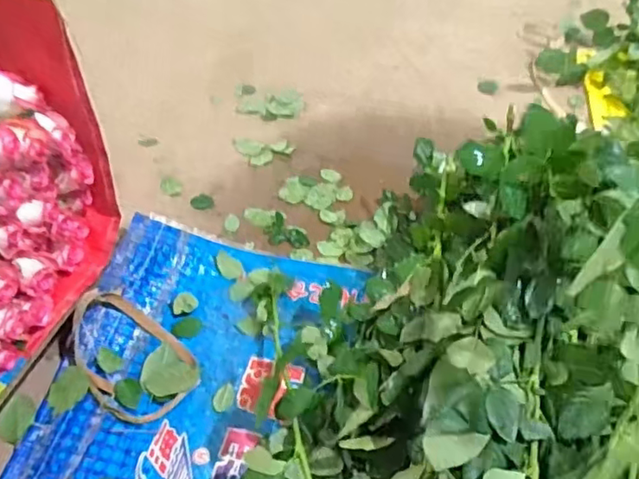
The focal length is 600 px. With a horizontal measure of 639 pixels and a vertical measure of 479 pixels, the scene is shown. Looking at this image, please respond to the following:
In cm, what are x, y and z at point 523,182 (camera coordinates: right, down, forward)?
(22.4, -6.2, 66.5)

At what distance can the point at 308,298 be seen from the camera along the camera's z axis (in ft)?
2.66

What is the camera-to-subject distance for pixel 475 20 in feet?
4.41

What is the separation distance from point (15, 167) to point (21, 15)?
148 millimetres

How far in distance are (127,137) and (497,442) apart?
2.718 feet

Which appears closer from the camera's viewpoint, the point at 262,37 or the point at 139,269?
the point at 139,269

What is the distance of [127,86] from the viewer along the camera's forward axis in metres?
1.16

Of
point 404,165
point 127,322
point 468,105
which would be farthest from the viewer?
point 468,105

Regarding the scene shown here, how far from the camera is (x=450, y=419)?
52.2cm

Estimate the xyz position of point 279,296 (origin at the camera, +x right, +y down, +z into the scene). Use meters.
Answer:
(-0.053, 0.074, 0.787)

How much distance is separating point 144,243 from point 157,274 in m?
0.05

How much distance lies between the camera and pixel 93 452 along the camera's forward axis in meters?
0.66

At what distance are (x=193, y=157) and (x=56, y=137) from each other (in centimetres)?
43.3

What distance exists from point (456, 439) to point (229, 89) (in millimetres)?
849

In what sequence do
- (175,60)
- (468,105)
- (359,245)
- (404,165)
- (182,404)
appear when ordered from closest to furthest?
(182,404), (359,245), (404,165), (468,105), (175,60)

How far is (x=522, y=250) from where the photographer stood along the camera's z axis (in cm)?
61.6

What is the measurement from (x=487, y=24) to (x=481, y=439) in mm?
1065

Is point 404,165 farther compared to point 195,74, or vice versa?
point 195,74

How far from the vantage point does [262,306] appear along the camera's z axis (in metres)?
0.77

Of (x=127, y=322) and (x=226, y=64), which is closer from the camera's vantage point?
(x=127, y=322)

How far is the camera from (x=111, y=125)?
3.554ft

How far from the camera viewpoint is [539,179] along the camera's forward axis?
0.66 m

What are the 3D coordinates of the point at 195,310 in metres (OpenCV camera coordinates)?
(-0.163, 0.094, 0.784)
